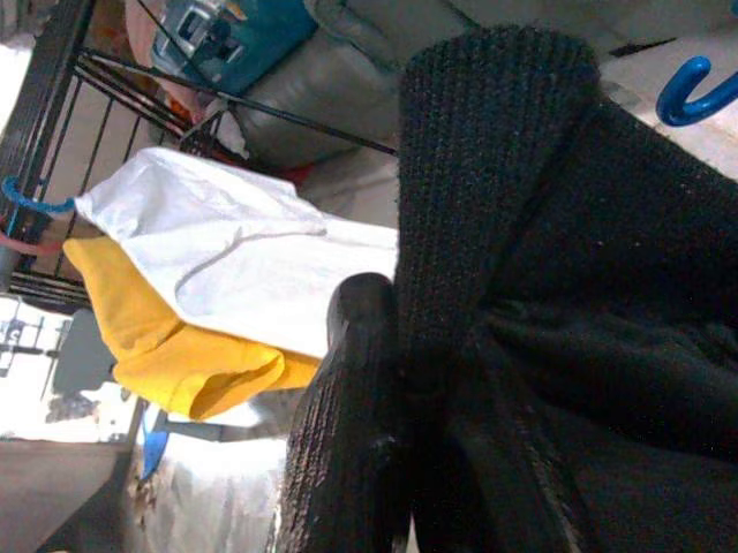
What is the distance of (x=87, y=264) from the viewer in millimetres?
450

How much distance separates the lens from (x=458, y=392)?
0.066 meters

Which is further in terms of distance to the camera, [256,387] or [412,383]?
[256,387]

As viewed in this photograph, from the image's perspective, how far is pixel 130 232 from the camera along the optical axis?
0.486 metres

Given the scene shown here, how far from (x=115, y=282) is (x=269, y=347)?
0.523 feet

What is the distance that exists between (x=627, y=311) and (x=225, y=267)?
0.454 meters

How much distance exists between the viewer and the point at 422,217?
63 millimetres

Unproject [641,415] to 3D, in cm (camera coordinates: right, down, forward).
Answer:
(5.5, 2.8, 9.5)

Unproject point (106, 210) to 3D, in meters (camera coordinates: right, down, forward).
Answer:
(-0.289, -0.073, 0.506)

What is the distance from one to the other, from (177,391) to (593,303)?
1.180 ft

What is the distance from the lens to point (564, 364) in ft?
0.309

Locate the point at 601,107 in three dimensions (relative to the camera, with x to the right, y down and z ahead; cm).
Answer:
(3.5, -2.6, 7.1)

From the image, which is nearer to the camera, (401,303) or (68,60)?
(401,303)

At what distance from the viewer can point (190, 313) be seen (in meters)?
0.441

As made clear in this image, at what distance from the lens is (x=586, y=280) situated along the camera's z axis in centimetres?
9.2

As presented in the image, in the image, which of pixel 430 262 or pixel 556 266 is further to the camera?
pixel 556 266

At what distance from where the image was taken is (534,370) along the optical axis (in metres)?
0.093

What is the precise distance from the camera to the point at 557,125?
0.205ft

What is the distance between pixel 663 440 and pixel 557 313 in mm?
33

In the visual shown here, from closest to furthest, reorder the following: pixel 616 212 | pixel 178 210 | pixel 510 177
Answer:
pixel 510 177 < pixel 616 212 < pixel 178 210

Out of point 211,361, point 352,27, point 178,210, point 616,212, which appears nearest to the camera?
point 616,212

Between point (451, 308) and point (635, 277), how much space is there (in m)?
0.051

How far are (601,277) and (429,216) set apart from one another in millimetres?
49
